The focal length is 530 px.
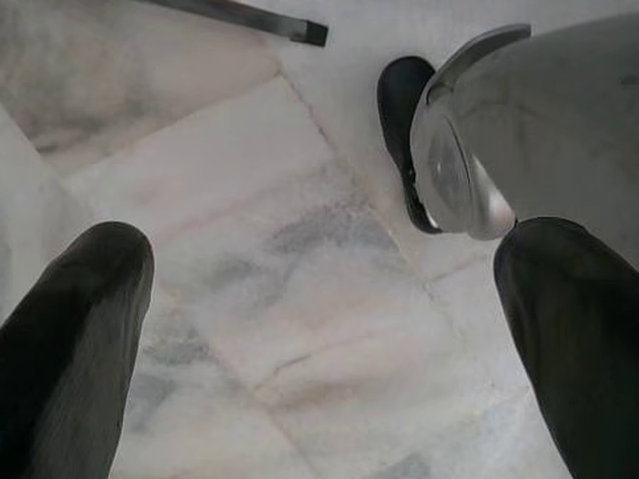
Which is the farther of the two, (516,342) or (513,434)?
(513,434)

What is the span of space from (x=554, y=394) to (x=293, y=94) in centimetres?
50.5

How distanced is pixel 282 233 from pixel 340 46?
0.21m

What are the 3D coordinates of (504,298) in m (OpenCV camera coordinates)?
(0.034, 0.011, 0.101)

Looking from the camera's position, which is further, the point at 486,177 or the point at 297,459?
the point at 297,459

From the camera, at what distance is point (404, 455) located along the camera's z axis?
26.68 inches

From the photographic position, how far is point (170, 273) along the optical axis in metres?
0.62

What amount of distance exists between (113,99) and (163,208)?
0.13 m

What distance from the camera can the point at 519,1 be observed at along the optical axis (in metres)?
0.52

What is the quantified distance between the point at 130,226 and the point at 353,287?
52.9 centimetres

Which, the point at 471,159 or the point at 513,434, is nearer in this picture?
the point at 471,159

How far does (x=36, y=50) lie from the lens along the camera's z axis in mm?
553

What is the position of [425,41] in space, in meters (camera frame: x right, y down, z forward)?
(0.105, -0.197, 0.533)

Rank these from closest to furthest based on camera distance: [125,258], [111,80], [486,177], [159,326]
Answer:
[125,258]
[486,177]
[111,80]
[159,326]

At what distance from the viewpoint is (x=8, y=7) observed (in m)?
0.54

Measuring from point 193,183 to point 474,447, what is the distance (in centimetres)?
46.5

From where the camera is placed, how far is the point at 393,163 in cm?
57.3

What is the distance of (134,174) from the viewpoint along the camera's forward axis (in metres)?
0.59

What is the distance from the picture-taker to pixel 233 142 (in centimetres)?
57.3

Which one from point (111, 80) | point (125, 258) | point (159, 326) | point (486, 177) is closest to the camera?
point (125, 258)

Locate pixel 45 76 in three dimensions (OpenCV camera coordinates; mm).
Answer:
(-300, -179, 560)

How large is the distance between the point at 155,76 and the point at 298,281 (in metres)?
0.28

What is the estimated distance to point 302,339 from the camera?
0.64 meters
